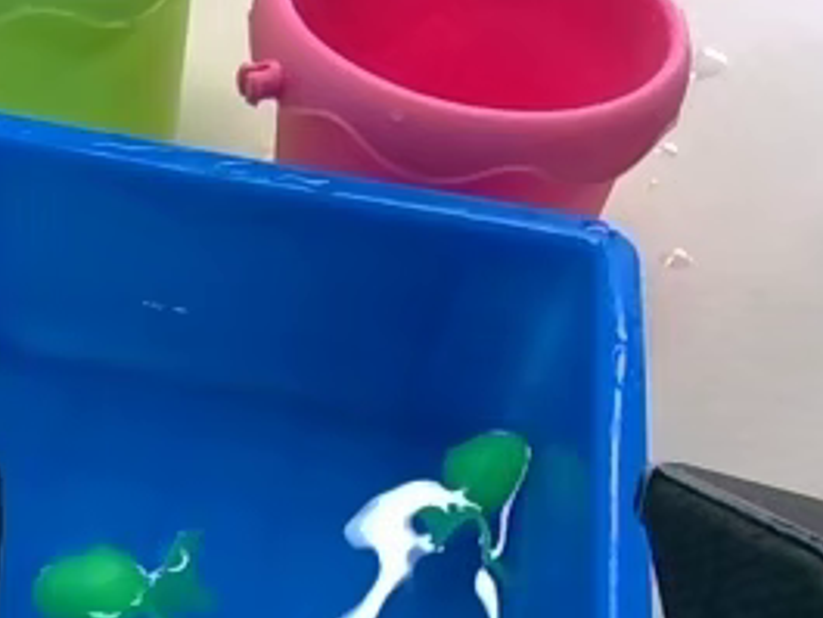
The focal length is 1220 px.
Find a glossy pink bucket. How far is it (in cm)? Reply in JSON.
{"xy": [461, 45], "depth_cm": 35.3}
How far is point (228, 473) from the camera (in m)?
0.283
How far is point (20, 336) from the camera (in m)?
0.302
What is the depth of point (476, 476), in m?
0.277
